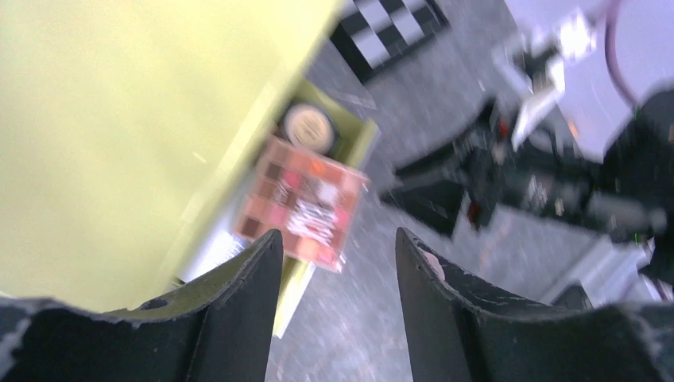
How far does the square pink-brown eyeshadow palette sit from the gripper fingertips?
18.5 cm
